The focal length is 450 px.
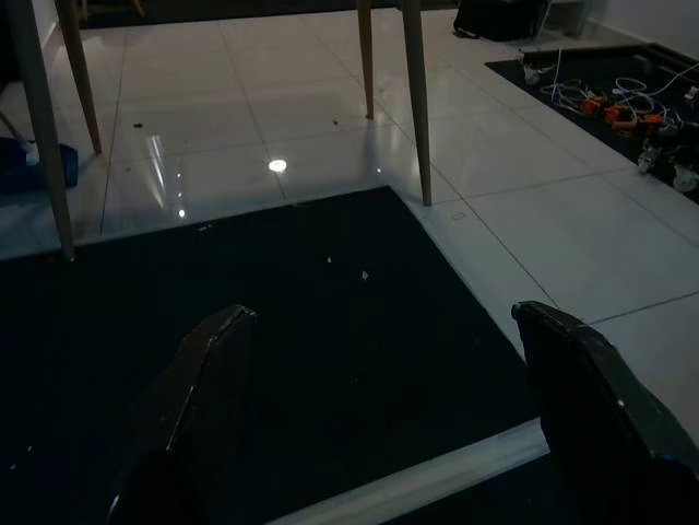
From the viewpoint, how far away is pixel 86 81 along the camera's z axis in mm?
1392

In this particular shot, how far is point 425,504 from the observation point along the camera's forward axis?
2.595 feet

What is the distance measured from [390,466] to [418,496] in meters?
0.071

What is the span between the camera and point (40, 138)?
1.005m

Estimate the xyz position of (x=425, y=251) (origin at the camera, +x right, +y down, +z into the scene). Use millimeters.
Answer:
(196, -29, 1247)

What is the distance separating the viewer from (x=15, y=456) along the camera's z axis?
0.831 meters

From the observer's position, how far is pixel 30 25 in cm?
90.3

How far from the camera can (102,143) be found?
1634mm

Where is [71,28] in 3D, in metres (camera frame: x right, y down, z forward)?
(-0.809, -0.661, 1.255)

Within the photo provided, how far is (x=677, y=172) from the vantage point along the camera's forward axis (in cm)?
147.9

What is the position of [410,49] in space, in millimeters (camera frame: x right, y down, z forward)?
(141, -544, 1139)

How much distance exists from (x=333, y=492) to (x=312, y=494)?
38mm

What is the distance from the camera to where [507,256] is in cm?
123.7

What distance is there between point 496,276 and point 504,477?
52.0 cm

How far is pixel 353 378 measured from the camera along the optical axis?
946 mm
